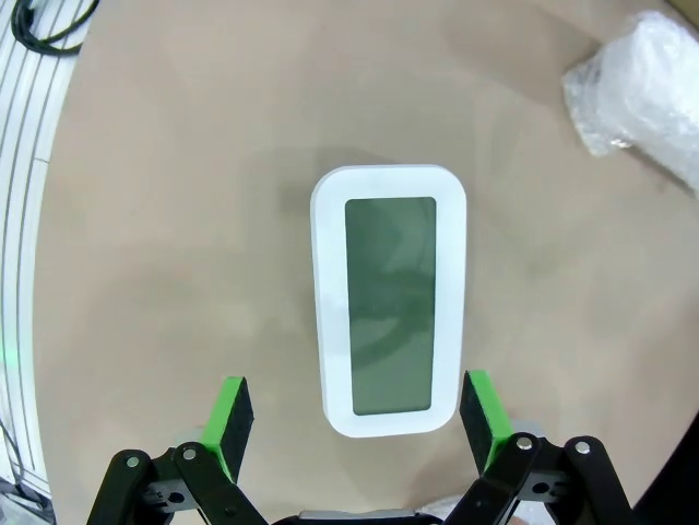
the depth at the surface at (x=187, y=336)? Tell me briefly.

231 mm.

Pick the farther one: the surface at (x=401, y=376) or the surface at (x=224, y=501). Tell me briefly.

The farther one is the surface at (x=401, y=376).

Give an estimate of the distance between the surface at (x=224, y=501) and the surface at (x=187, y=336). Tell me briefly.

That's roughly 172 mm.

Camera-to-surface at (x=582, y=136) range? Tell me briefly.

Roughly 202 mm.

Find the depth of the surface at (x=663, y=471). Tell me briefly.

Roughly 293 mm from the viewpoint.

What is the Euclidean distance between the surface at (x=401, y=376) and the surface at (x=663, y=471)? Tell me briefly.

Roughly 368 mm in a straight line.

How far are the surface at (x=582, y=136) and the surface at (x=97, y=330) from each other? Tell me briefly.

Around 333 mm.

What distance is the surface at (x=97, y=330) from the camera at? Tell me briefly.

229 mm from the camera.

